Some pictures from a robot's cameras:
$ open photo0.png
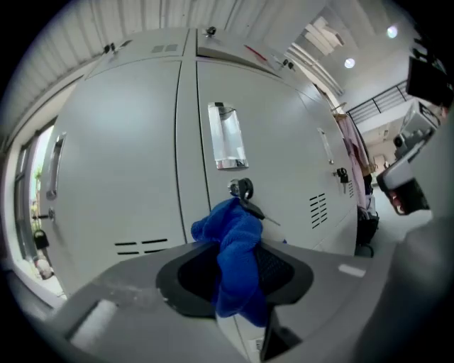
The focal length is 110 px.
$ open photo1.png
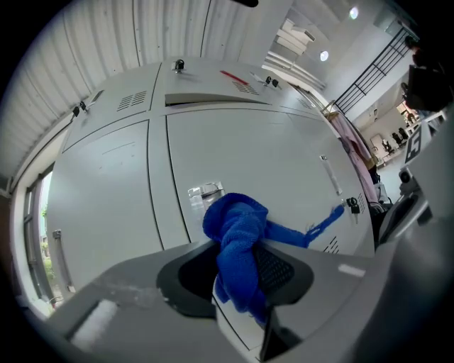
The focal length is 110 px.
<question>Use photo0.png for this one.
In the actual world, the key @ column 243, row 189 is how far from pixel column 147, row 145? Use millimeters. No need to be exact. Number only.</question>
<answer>118</answer>
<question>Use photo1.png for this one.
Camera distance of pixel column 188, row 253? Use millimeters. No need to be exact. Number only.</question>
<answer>71</answer>
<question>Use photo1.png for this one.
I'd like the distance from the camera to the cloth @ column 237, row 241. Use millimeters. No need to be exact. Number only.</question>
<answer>83</answer>
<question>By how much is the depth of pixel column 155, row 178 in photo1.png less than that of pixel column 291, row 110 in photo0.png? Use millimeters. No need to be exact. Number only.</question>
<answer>80</answer>
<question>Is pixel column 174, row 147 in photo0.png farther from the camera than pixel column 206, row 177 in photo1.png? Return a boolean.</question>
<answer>false</answer>
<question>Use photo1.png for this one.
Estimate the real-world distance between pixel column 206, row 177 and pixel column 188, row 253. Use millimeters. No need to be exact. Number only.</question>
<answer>86</answer>
